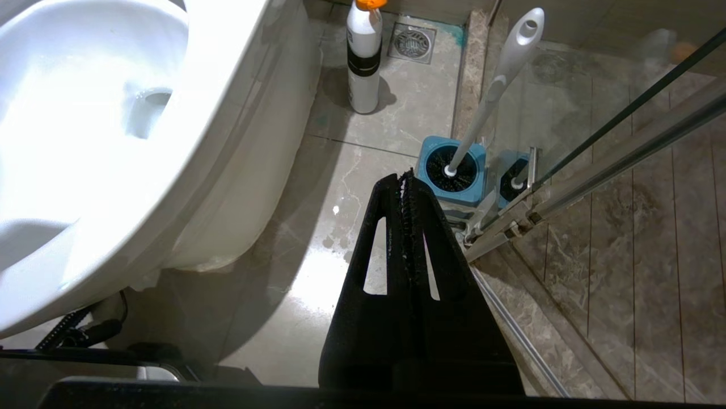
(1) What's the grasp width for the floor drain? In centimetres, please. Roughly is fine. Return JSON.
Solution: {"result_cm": 10}
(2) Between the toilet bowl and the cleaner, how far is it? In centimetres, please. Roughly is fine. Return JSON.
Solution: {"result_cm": 41}
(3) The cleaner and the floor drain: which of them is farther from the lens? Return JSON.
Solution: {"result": "floor drain"}
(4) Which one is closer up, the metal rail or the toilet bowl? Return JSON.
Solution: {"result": "metal rail"}
